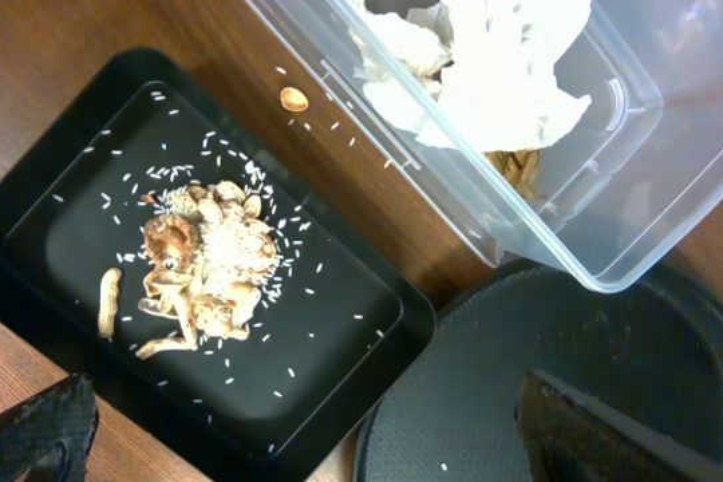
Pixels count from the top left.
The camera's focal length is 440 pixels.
L/R of the shallow black tray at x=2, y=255 w.r.t. gripper: left
